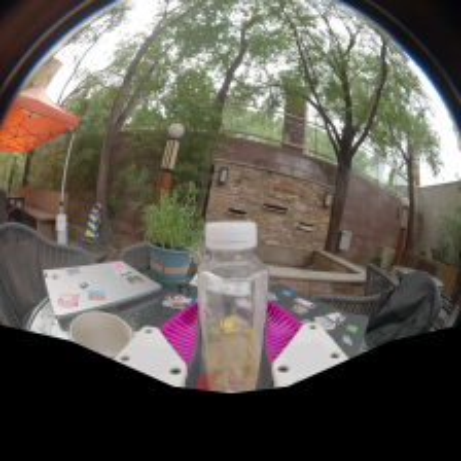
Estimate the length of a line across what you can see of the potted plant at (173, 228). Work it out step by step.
Actual size ≈ 26.5 cm
Edge pixels: (167, 194), (183, 281)
Apparent size = √((183 - 167)² + (281 - 194)²) = 88 px
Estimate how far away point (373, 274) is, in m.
1.026
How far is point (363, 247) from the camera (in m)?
3.527
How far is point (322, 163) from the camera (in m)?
3.082
